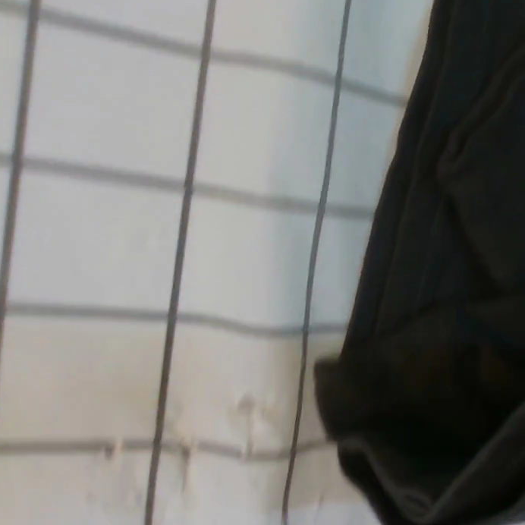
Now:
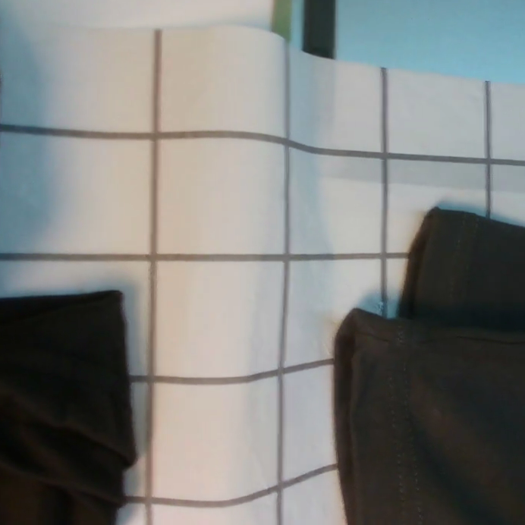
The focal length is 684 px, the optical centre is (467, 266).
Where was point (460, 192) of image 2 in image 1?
out of view
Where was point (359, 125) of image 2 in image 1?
out of view
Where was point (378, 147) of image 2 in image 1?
out of view
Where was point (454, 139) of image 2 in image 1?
out of view
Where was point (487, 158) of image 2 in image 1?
out of view
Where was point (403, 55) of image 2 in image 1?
out of view
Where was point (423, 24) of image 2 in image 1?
out of view
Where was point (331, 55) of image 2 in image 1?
out of view
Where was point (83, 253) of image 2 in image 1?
out of view
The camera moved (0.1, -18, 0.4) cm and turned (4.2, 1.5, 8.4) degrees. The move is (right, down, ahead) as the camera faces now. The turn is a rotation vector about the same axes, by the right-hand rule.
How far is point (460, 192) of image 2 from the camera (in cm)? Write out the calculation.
Same point in image 1: out of view, so can't triangulate
Depth by eye ≈ 28.0 cm
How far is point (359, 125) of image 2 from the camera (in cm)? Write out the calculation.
Same point in image 1: out of view, so can't triangulate
Depth by eye ≈ 25.7 cm
